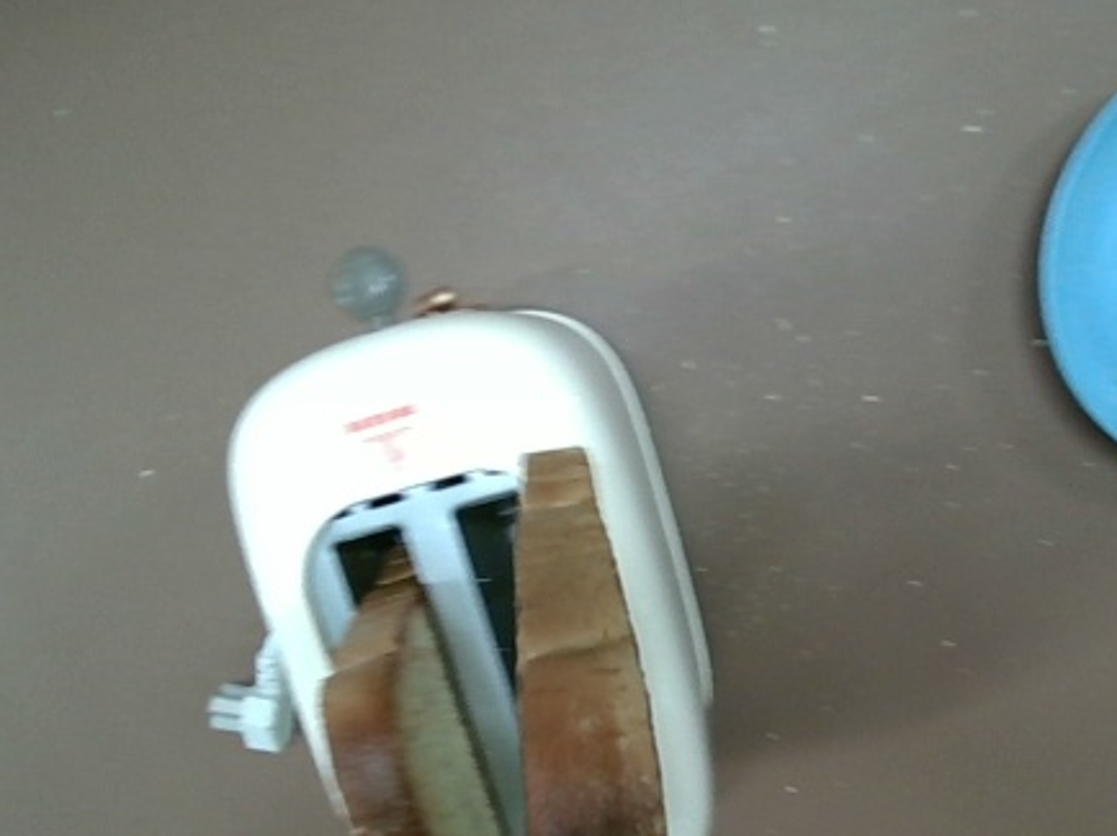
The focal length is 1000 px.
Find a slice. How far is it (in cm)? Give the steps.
Position in the image: (595, 826)
Edges: (522, 708), (648, 700)
Span in pixels = √((648 − 522)² + (708 − 700)²) = 126 px
Physical span ≈ 1.7 cm
Distance from the camera = focal length × physical span ÷ span in pixels = 1000 × 1.7 ÷ 126 = 13.5 cm
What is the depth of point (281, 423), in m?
0.311
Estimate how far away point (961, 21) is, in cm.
43.9
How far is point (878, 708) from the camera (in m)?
0.500
